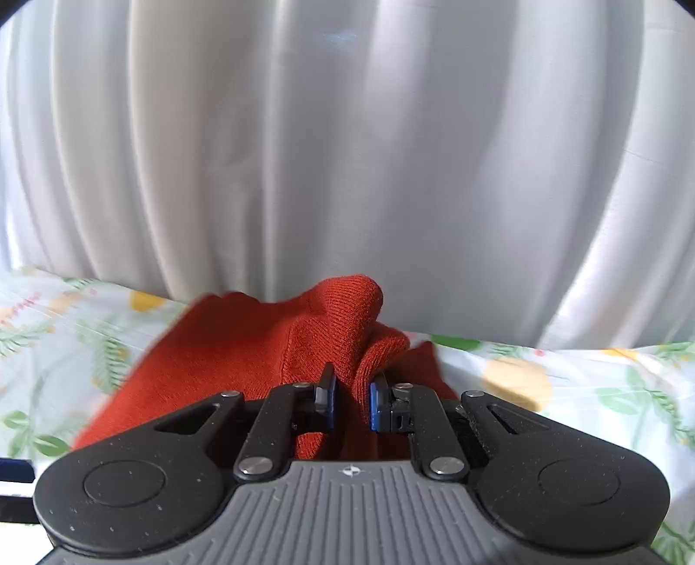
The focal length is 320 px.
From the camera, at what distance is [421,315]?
38.4cm

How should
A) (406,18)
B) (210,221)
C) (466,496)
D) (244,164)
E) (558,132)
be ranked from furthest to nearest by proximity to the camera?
(210,221)
(244,164)
(558,132)
(406,18)
(466,496)

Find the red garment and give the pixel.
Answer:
(269, 348)

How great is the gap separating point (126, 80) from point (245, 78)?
0.16m

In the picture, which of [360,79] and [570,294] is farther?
[570,294]

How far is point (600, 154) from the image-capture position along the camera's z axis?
0.722 feet

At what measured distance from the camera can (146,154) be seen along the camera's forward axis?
26.9cm

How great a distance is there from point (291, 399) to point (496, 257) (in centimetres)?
29.8

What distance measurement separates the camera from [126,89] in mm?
249

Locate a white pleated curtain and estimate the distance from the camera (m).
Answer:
[348,152], 0.286 m

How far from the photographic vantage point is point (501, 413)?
7.6 cm

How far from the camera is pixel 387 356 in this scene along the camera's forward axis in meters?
0.12

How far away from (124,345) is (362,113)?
341 mm

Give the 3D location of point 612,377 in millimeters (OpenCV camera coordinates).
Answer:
(247, 80, 228)

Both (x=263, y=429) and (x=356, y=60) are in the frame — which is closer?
(x=263, y=429)

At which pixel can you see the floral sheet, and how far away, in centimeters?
[565,383], 23.9 centimeters

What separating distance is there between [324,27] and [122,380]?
1.237 feet

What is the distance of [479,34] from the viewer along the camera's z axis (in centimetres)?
19.3

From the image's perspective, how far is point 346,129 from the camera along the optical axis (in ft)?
0.89

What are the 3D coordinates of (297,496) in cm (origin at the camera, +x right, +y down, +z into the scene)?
(-1.0, 3.5, 4.8)
